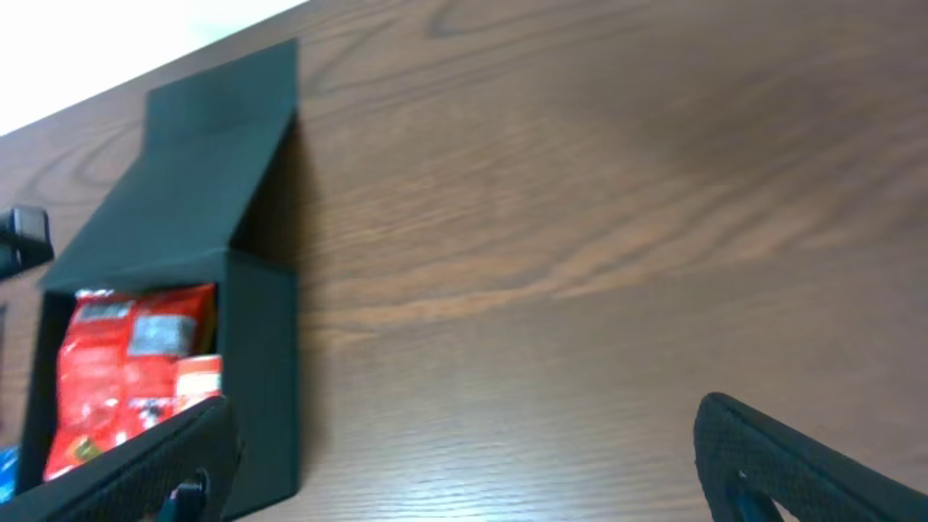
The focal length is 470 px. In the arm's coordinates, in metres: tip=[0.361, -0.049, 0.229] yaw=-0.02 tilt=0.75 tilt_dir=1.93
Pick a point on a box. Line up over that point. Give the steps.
Box: at (155, 241)
Where the gripper would land: (576, 397)
Error right in the picture ≈ -0.313 m
Error up in the picture ≈ 0.116 m
Picture right, in the arm's axes = (cos(yaw), sin(yaw)) = (cos(-0.02), sin(-0.02)) = (1.000, -0.020)
Picture up, in the arm's axes = (-sin(yaw), cos(yaw)) = (0.020, 1.000)
Move = error right × picture right + error up × picture up = -0.313 × (1.000, -0.020) + 0.116 × (0.020, 1.000) = (-0.311, 0.122) m
Target = tip + move = (0.361, -0.049) + (-0.311, 0.122) = (0.050, 0.073) m
Length of the move = √((-0.311)² + 0.122²) = 0.334 m
Lined up before moving (within 0.02 m)? 0.334 ≥ 0.02, so no
